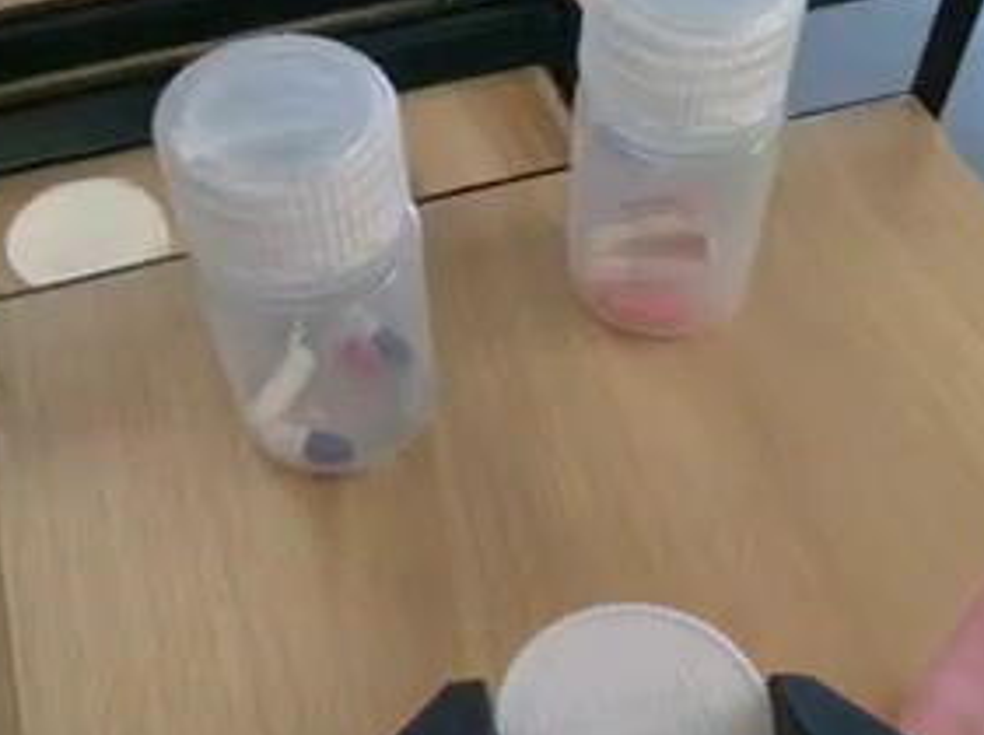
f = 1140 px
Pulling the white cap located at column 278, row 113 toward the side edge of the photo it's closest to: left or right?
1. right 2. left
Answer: 2
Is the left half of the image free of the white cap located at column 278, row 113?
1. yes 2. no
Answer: 2
